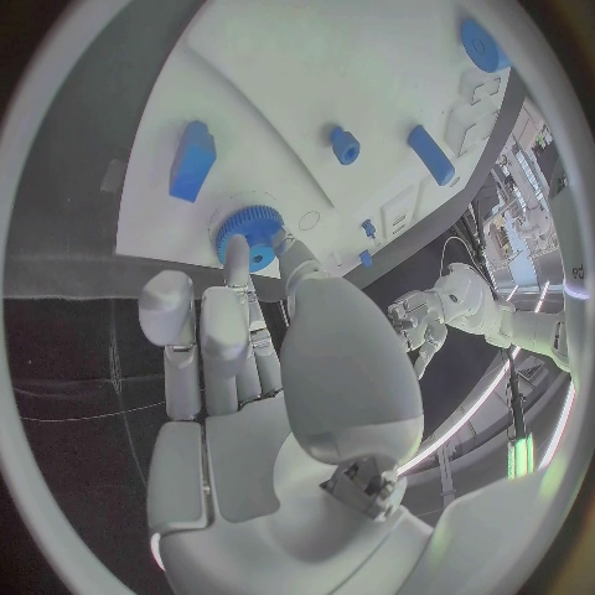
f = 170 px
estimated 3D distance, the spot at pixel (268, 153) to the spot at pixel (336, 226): 12.1 cm
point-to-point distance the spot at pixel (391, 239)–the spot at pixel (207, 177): 34.5 cm
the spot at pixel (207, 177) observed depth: 8.0 cm
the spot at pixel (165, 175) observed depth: 6.5 cm
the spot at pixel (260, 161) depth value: 8.7 cm
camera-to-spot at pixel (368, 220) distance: 20.1 cm
